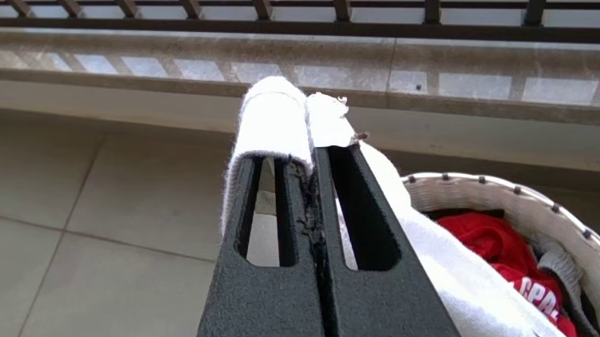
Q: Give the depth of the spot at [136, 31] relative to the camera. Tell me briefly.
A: Somewhere near 95.8 cm.
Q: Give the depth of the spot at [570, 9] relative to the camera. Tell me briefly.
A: Somewhere near 71.3 cm.
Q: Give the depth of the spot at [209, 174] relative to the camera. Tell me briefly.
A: Somewhere near 111.9 cm.
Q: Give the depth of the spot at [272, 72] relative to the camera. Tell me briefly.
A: Somewhere near 84.5 cm.
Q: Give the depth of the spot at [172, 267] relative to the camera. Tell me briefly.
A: Somewhere near 104.6 cm.
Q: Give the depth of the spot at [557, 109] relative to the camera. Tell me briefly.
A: Somewhere near 71.7 cm.
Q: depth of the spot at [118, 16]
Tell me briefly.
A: It's about 90.6 cm away.
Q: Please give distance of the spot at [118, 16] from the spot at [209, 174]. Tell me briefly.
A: roughly 38.4 cm
